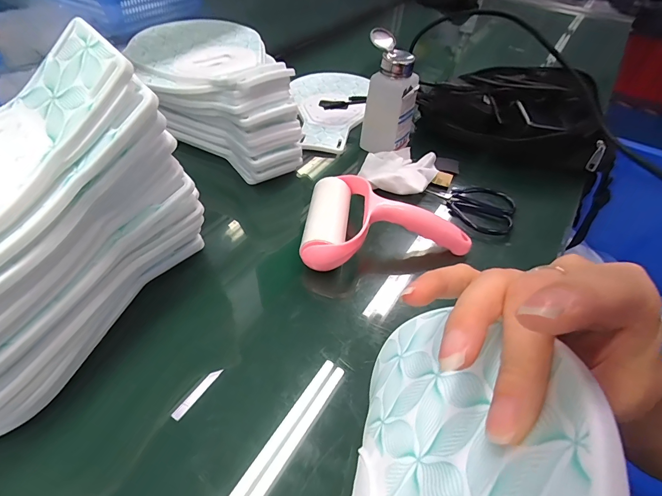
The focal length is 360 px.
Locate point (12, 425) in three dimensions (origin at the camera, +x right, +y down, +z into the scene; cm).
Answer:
(-22.5, 12.5, 25.1)

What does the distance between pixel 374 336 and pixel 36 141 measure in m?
0.278

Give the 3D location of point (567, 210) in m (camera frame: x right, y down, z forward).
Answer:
(0.335, -0.054, 0.506)

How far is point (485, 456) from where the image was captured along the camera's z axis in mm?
113

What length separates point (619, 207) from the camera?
74.3 centimetres

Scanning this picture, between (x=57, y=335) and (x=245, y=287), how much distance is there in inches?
35.69

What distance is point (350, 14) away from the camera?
1442mm

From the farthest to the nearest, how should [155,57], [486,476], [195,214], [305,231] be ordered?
1. [155,57]
2. [305,231]
3. [195,214]
4. [486,476]

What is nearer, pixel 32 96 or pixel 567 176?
pixel 32 96

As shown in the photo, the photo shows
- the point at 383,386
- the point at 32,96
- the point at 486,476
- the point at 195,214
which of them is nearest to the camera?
the point at 486,476

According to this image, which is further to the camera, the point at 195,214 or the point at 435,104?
the point at 435,104

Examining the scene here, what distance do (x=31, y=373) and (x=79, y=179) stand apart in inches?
5.36

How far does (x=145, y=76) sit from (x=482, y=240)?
0.449 metres

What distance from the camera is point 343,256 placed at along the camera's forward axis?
34.3 centimetres

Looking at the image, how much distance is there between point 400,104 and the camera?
1.458ft

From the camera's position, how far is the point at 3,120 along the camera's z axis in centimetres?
22.6

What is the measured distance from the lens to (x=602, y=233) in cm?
78.7

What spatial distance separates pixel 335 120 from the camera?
1.853 ft

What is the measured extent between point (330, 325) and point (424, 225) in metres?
0.141

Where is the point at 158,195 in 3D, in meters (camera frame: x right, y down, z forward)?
(-0.132, -0.040, 0.273)

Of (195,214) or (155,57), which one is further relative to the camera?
(155,57)

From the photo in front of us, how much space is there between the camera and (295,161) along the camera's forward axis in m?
0.464

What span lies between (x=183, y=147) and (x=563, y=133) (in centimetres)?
52.2
